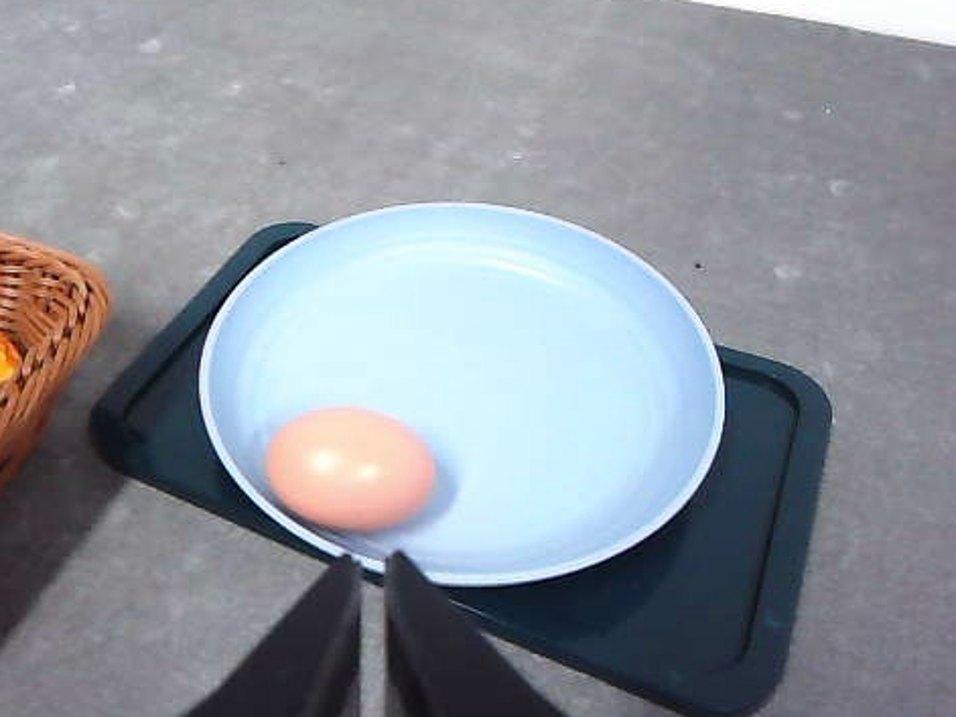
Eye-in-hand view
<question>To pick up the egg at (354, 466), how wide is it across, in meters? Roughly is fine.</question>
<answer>The egg at (354, 466): about 0.04 meters.</answer>
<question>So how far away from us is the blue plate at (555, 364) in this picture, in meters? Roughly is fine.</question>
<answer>It's roughly 0.38 meters from the lens.</answer>
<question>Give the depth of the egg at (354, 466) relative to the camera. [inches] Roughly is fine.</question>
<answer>Around 12 inches.</answer>
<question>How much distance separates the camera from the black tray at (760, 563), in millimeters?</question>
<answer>I'd estimate 322 millimeters.</answer>
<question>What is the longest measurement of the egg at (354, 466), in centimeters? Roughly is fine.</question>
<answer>About 6 centimeters, I think.</answer>
